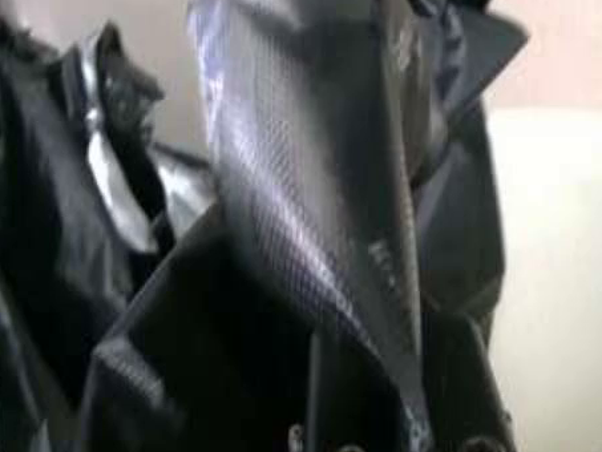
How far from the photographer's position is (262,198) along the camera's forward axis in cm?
11.5

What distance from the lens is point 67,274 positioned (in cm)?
38.9

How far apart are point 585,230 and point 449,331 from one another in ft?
0.410

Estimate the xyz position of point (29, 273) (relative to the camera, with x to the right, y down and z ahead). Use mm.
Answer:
(-158, 21, 382)

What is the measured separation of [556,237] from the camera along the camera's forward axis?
222 mm

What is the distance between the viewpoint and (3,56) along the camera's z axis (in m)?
0.414

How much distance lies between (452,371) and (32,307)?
32.4cm

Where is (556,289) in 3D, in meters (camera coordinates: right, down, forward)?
(0.093, 0.017, 0.228)

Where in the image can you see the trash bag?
[364, 200]

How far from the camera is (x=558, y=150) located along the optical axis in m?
0.214

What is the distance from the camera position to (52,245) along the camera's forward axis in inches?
15.39

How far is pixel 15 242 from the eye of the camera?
1.250ft

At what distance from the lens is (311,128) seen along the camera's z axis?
0.113 metres
